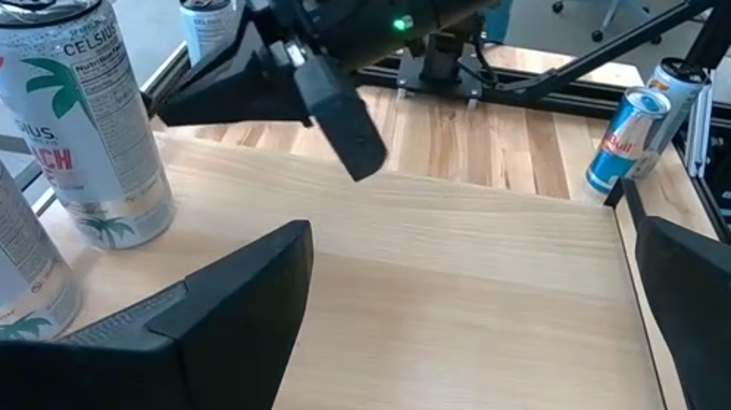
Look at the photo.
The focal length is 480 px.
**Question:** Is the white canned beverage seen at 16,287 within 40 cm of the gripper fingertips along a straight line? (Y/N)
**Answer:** Y

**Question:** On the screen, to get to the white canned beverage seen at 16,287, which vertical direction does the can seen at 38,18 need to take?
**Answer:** down

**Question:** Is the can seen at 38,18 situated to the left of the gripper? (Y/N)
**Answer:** Y

